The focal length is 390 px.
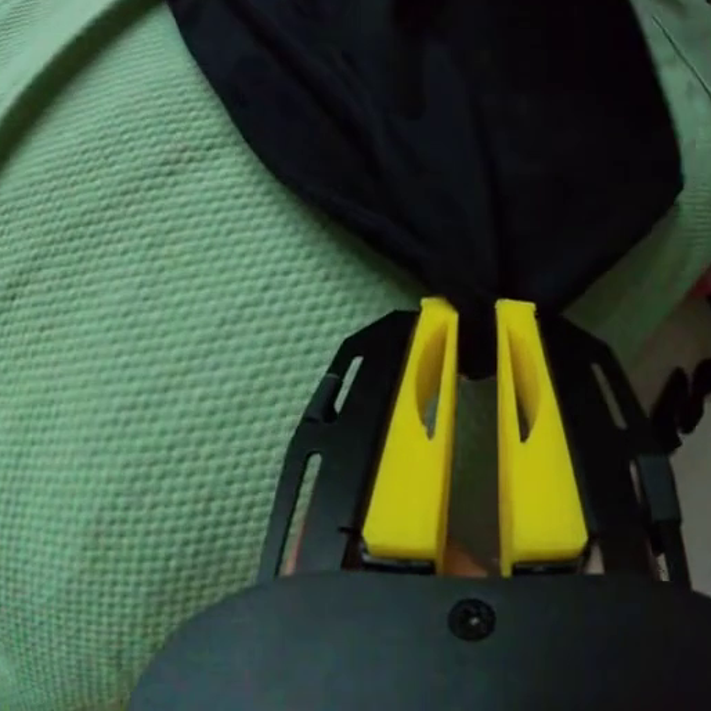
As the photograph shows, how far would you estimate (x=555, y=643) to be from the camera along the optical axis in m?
0.041

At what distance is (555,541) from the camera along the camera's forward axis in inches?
2.33

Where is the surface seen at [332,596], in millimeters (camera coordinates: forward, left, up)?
(55, 6, -36)

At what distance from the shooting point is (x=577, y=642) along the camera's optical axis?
0.040m

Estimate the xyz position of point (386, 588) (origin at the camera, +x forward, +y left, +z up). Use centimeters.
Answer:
(5.4, -0.3, -3.5)

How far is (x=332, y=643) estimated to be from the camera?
50 millimetres

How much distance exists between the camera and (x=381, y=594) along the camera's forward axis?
0.053 meters

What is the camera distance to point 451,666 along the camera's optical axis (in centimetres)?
4.3

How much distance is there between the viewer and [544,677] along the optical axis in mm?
39

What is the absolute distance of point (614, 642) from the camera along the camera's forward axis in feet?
0.125

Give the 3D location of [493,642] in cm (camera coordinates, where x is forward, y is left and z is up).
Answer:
(4.4, -1.6, -4.1)

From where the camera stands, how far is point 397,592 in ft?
0.174

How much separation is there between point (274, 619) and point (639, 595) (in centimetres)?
5.5
